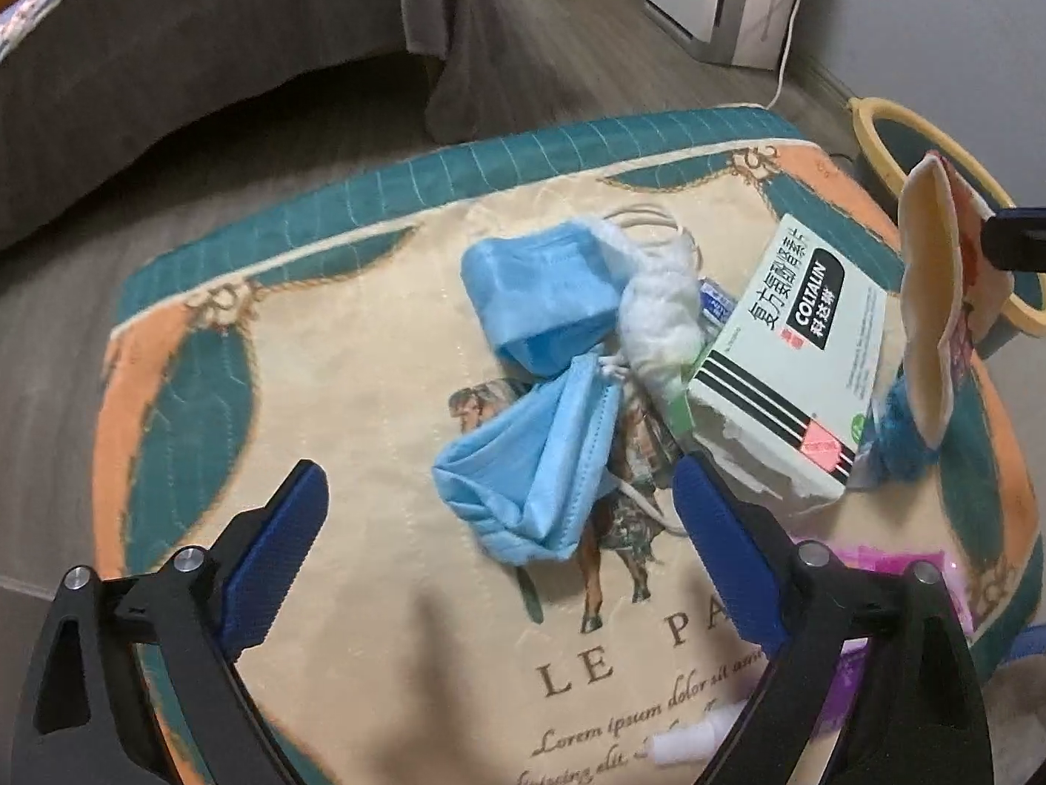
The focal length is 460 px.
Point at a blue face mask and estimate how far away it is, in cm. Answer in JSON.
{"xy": [538, 463], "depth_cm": 14.6}
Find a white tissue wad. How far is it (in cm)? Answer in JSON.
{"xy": [657, 308], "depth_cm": 16.8}
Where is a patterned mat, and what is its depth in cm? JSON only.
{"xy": [352, 411], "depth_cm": 18.5}
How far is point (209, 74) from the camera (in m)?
0.511
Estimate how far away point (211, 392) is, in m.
0.189
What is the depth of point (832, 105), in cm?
71.6
